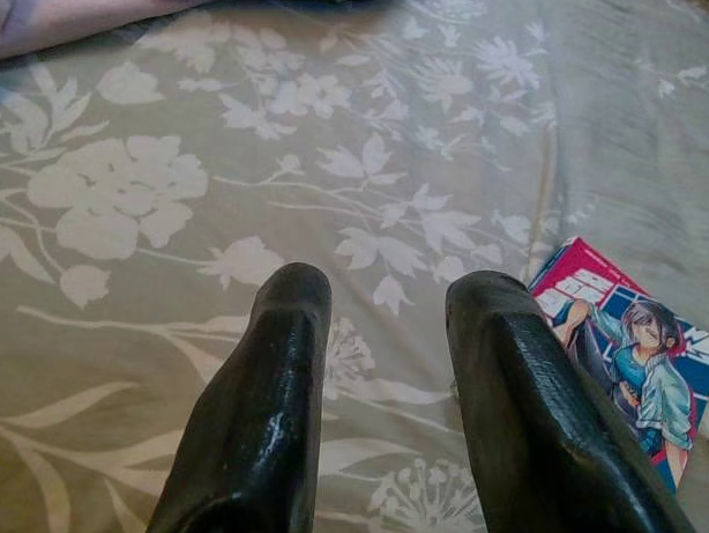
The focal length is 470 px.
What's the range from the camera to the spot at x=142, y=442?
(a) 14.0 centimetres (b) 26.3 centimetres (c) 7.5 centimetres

b

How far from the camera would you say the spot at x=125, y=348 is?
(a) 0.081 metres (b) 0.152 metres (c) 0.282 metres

c

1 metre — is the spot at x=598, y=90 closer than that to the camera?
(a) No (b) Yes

b

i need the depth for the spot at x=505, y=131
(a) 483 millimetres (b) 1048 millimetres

a

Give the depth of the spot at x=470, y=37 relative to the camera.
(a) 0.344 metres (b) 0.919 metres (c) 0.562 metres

c

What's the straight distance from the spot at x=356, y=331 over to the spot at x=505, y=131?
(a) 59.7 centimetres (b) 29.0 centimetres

b

